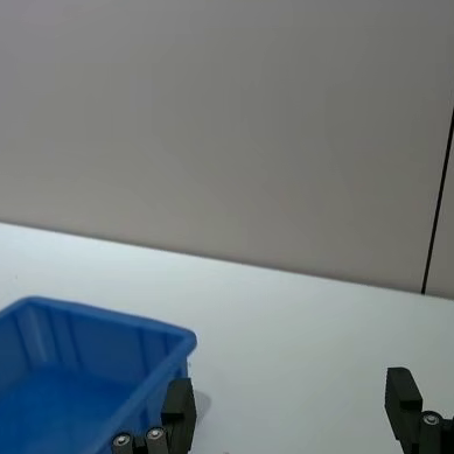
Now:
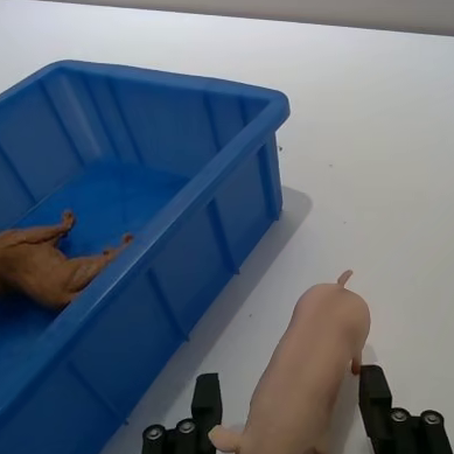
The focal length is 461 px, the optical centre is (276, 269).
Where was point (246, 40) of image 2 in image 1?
[166, 269]
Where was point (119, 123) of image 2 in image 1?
[69, 341]
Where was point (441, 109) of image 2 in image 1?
[304, 330]
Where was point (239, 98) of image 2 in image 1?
[164, 334]
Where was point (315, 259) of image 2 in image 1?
[213, 446]
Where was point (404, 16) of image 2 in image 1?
[281, 259]
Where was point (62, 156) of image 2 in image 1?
[18, 365]
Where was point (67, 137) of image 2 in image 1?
[24, 350]
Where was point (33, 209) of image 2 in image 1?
out of view
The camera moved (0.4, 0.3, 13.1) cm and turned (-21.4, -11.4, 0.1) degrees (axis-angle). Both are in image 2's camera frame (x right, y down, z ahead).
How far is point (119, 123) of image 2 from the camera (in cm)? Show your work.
Match in image 1: (69, 341)
Lens distortion: small
Without the rotation = (69, 341) rotated by (21.4, 11.4, -0.1) degrees = (170, 167)
Shift in x = 170 − 119 = 51 px
Pixels from centre = 170 − 276 = -106 px
Depth = (focal length × move right − pixels from centre × move ahead) ÷ shift = (461 × 0.4 − (-106) × 13.1) ÷ 51 = (184.4 − (-1388.6)) ÷ 51 = 1573 ÷ 51 = 30.8 cm
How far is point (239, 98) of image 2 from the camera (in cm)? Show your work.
Match in image 1: (164, 334)
Lens distortion: small
Without the rotation = (164, 334) rotated by (21.4, 11.4, -0.1) degrees = (258, 160)
Shift in y = 160 − 98 = 62 px
Pixels from centre = 160 − 269 = -109 px
Depth = (focal length × move down − pixels from centre × move ahead) ÷ shift = (461 × 0.3 − (-109) × 13.1) ÷ 62 = (138.3 − (-1427.9)) ÷ 62 = 1566.2 ÷ 62 = 25.3 cm
